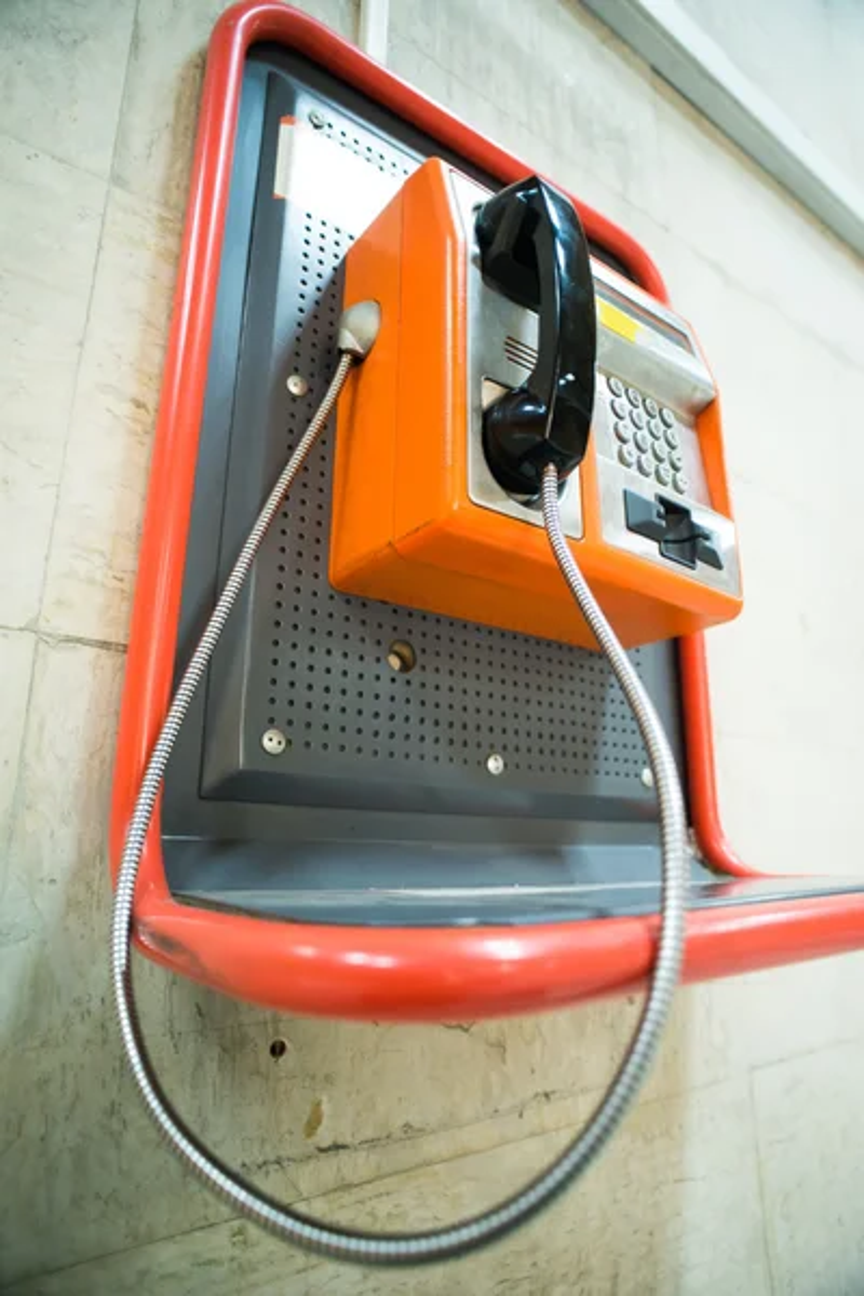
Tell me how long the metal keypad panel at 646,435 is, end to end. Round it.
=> 10 cm
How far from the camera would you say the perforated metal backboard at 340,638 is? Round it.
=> 57 cm
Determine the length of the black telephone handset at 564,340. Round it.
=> 18 cm
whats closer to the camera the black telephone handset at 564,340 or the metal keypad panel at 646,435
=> the black telephone handset
